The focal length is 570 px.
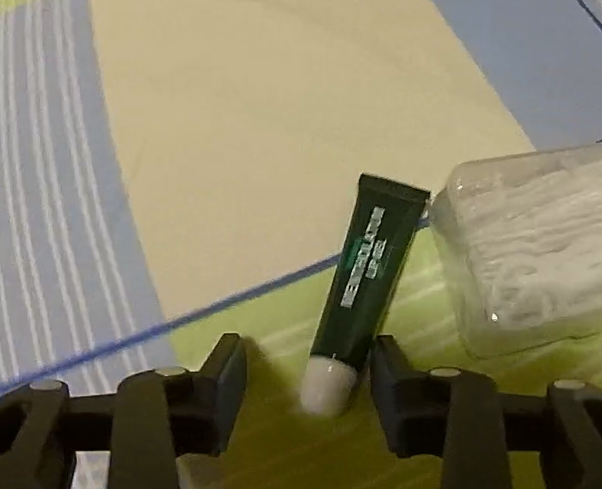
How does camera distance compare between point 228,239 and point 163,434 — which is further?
point 228,239

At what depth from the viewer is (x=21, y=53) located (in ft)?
0.708

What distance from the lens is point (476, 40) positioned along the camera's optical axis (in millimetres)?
219

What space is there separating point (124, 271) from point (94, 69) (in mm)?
89

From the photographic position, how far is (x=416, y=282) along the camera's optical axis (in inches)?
7.05

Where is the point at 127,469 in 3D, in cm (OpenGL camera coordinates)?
(-2.4, -3.1, -7.2)

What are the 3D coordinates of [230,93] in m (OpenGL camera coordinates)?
(-0.027, 0.056, -0.207)

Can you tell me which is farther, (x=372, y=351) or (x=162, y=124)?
(x=162, y=124)

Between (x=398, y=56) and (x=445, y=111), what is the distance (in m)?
0.031

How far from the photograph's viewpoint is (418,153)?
0.198 metres

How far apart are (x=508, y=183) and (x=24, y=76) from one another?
192 mm

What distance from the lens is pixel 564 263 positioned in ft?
0.510

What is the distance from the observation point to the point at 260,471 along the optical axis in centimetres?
15.7

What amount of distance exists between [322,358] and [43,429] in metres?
0.094

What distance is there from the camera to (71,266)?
0.180 meters

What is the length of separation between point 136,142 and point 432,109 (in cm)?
11.0

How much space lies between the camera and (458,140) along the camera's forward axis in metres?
0.200

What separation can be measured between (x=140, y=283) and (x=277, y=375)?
0.173 feet

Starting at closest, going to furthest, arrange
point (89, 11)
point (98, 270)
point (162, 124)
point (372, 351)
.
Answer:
point (372, 351) < point (98, 270) < point (162, 124) < point (89, 11)

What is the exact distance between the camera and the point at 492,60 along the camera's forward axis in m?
0.215

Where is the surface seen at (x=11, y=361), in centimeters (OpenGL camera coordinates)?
(-9.5, -3.9, -16.7)

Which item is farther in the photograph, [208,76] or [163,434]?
[208,76]

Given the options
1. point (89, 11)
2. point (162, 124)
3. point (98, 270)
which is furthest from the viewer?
point (89, 11)
